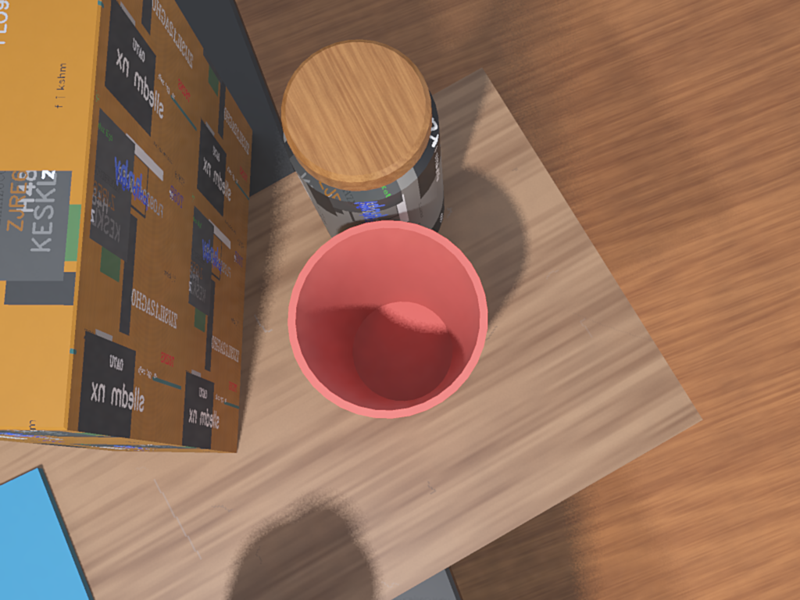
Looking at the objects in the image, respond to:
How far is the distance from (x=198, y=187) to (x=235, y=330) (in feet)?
0.300

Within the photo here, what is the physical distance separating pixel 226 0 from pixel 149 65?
0.654 ft

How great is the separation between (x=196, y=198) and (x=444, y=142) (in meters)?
0.151

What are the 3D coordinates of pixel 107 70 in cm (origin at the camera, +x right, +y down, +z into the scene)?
(-9.1, -7.1, 30.5)

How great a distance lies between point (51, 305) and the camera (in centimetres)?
28.2

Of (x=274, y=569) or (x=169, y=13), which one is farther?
(x=274, y=569)

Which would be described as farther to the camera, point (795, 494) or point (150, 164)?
point (795, 494)

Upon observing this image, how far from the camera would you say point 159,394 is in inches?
14.15

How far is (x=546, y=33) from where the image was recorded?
1248mm

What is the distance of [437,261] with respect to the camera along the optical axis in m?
0.412

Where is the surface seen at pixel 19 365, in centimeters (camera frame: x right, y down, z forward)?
(-10.8, 1.9, 27.9)

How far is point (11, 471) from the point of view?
1.602ft

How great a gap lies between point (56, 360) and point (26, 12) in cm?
10.8

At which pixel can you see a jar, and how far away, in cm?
(365,137), 36.3 cm

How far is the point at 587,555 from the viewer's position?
112.8 centimetres

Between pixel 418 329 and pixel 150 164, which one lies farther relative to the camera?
pixel 418 329

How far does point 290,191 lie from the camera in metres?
0.506

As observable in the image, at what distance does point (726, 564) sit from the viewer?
1.117 m
